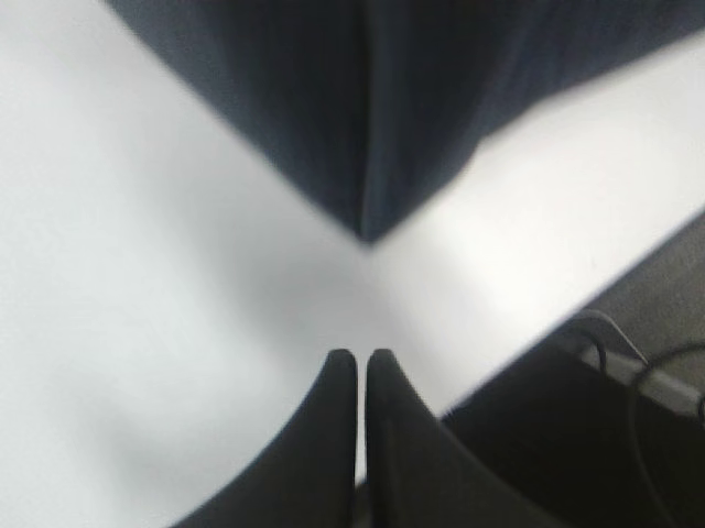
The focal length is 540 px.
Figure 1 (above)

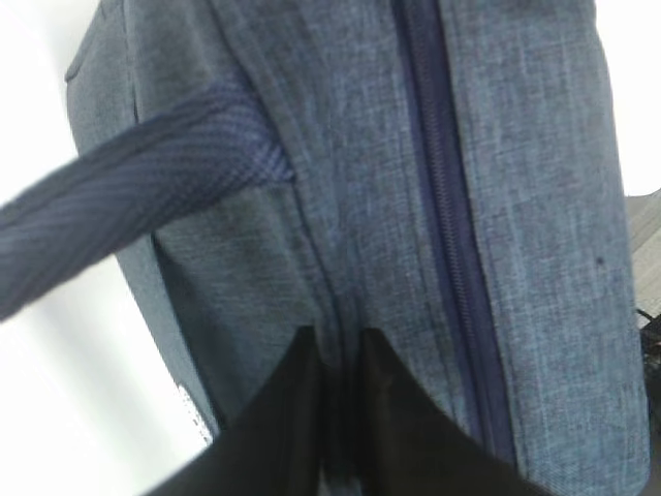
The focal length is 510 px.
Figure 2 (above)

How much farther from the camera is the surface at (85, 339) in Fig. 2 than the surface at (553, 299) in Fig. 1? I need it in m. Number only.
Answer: 0.064
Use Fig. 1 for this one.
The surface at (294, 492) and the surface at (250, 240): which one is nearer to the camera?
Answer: surface at (294, 492)
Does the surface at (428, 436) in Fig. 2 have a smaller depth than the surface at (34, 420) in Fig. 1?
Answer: yes
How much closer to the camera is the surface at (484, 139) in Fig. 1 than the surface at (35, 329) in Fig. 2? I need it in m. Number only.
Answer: 0.050
